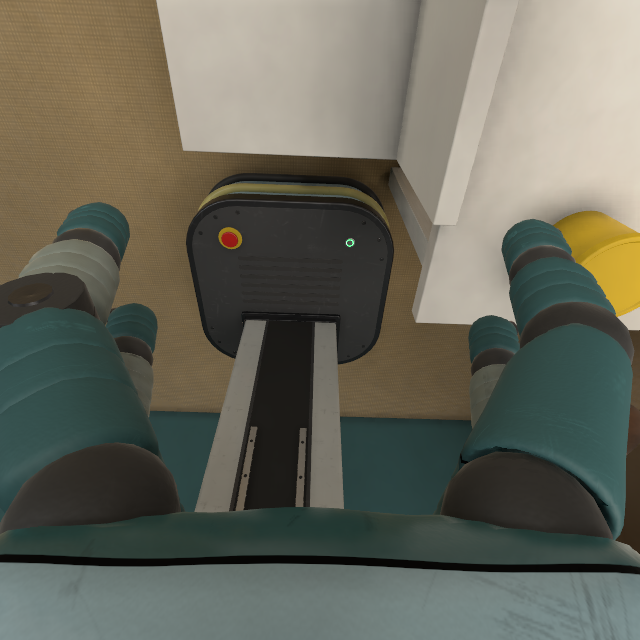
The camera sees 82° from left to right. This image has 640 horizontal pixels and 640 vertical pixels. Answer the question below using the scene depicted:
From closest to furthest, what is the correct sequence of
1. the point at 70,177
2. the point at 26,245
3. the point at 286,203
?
1. the point at 286,203
2. the point at 70,177
3. the point at 26,245

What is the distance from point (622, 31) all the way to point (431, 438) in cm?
132.4

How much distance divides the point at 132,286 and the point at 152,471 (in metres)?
1.208

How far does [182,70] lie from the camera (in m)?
0.512

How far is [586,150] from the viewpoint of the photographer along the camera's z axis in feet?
1.270

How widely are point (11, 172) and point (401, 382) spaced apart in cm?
130.4

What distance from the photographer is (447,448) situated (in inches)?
55.02

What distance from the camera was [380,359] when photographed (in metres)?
1.298

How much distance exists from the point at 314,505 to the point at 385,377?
34.07 inches

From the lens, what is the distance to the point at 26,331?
61 mm

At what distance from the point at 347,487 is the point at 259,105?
1160mm

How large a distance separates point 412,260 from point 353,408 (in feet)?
2.220

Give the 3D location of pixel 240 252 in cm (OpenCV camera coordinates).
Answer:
(-16.6, -14.1, 77.0)

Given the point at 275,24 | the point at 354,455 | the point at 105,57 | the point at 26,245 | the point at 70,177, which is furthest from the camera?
the point at 354,455

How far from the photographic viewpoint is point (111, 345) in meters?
0.067

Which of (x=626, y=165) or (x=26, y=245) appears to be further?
(x=26, y=245)

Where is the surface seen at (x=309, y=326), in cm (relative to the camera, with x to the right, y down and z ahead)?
(-2.4, 1.5, 84.5)

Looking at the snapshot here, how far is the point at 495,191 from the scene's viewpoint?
414 millimetres

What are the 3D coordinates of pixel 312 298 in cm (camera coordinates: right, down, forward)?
(-1.7, -4.9, 84.0)

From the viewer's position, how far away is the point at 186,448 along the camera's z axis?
53.39 inches

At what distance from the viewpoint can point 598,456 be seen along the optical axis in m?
0.046

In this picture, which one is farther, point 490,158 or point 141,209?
point 141,209

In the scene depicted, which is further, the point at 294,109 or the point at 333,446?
the point at 333,446
